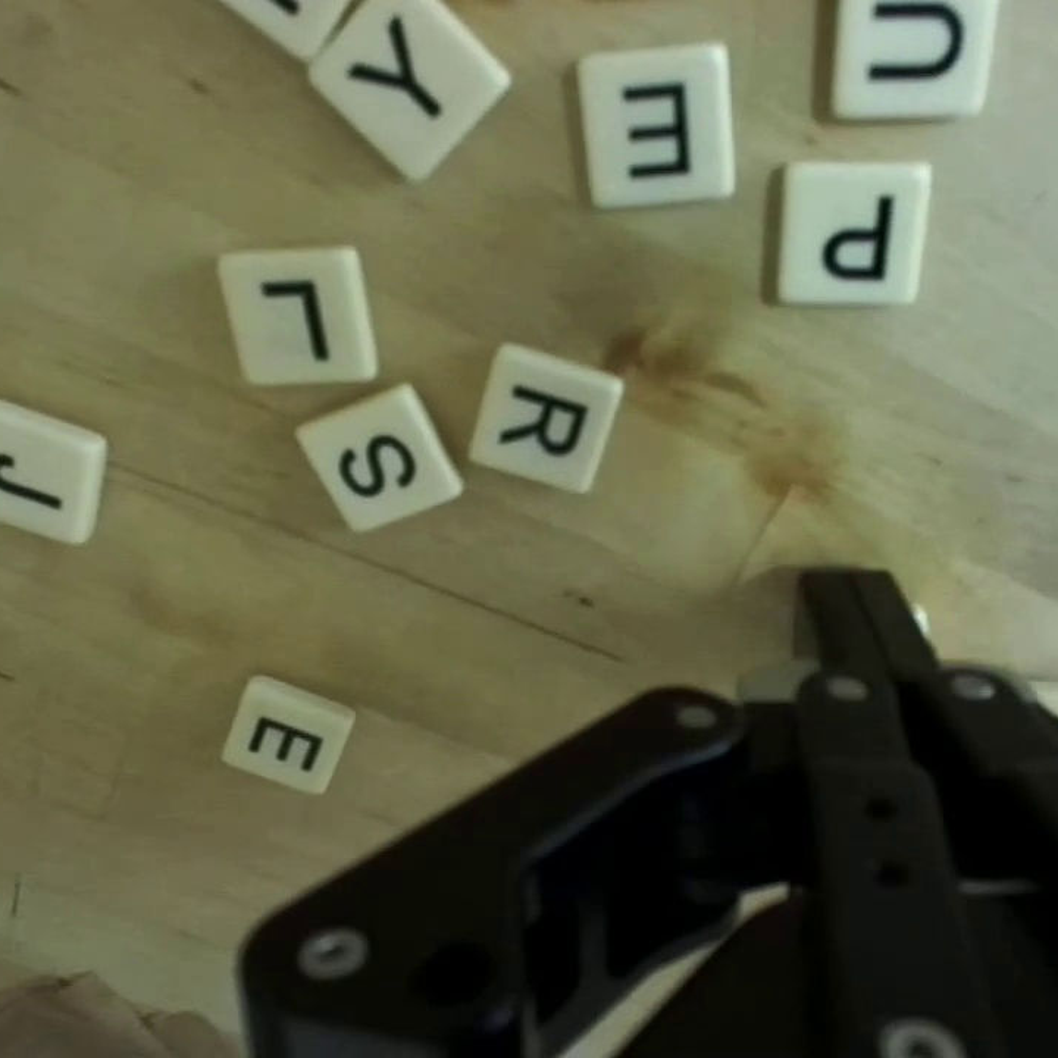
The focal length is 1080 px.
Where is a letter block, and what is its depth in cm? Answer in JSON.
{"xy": [373, 445], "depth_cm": 15.8}
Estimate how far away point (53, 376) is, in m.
0.16
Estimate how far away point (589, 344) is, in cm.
15.4
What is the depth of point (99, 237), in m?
0.15
